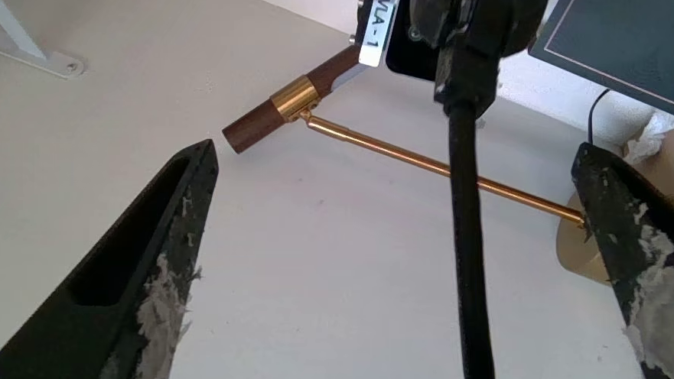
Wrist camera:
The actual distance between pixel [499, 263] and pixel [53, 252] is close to 0.486 m.
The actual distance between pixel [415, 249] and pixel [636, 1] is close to 0.331 m.
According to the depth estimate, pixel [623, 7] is 0.407 m from the camera.
